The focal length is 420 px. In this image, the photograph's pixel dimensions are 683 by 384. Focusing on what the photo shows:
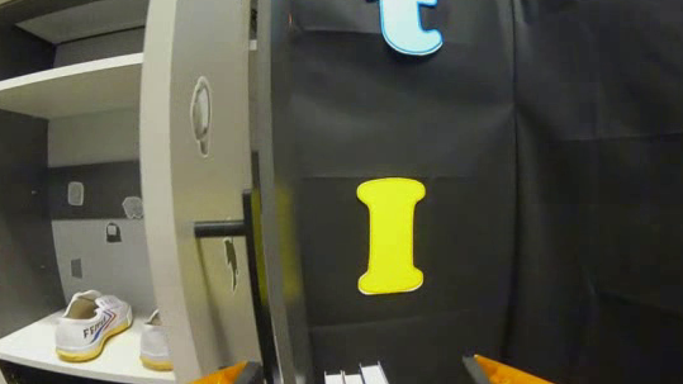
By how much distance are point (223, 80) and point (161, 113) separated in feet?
0.43

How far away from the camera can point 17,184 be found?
1.888 feet

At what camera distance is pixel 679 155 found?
0.55m

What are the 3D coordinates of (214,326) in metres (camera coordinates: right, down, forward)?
(-0.076, 0.091, 0.222)

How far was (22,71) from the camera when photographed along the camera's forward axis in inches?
21.91

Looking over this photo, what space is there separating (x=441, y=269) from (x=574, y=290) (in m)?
0.35

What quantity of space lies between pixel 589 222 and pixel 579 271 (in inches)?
5.29

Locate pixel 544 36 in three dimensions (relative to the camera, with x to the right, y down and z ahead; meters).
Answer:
(0.538, -0.472, 0.912)

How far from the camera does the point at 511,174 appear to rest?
102.5 cm

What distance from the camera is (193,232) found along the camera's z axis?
0.670ft

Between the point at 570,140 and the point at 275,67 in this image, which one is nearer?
the point at 275,67

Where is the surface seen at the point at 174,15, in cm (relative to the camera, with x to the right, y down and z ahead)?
(-8.4, -9.8, 17.2)

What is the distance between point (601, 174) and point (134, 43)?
3.347 ft

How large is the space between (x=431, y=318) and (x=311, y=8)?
0.97 m

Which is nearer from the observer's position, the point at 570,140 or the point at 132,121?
the point at 132,121

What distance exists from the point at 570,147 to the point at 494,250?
36.9cm

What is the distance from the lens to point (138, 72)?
47.7 centimetres

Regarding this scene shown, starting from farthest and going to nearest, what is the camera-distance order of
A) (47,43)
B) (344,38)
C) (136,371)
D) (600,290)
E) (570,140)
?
(344,38)
(570,140)
(600,290)
(47,43)
(136,371)

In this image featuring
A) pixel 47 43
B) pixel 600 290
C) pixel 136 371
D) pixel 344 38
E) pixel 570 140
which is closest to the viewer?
pixel 136 371

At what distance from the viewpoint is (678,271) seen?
0.55 meters

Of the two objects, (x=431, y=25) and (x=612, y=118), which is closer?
(x=612, y=118)

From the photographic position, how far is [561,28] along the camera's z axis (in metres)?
0.84

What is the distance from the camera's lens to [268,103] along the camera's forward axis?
0.42 m
